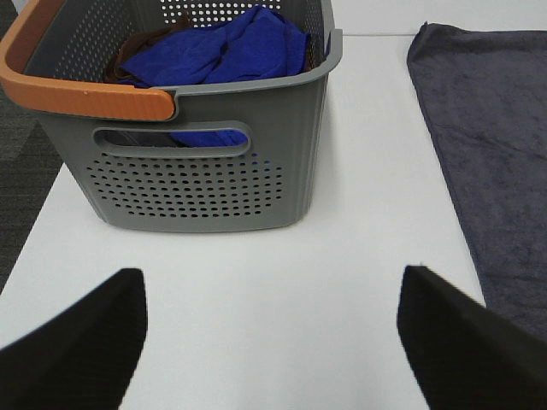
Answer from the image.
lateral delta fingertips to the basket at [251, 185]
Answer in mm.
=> left 14 mm
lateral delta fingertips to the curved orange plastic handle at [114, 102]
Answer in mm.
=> left 102 mm
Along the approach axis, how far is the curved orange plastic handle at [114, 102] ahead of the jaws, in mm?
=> 185 mm
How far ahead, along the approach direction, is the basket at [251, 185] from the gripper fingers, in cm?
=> 24.2 cm
